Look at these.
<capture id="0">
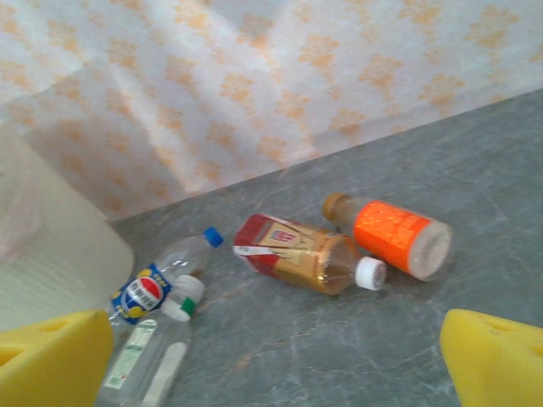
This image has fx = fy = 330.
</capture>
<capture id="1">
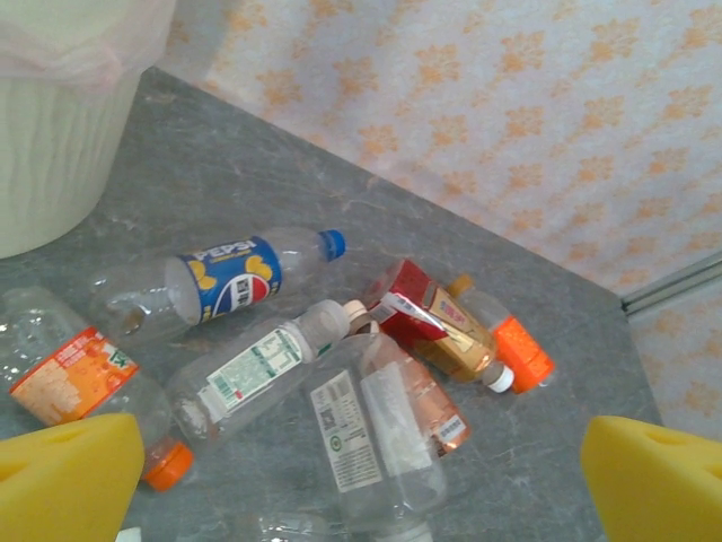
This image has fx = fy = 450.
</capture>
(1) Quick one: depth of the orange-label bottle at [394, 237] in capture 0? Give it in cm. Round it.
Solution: Approximately 31 centimeters
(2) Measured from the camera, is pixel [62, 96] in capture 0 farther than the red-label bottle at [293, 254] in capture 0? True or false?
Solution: True
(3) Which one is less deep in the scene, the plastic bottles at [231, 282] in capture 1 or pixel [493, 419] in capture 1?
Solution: The plastic bottles at [231, 282] in capture 1
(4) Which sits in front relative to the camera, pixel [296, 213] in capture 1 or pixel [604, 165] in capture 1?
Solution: Pixel [296, 213] in capture 1
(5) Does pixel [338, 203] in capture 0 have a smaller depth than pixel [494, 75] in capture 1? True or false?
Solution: True
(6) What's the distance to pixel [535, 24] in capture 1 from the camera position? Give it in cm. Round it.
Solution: Approximately 47 centimeters
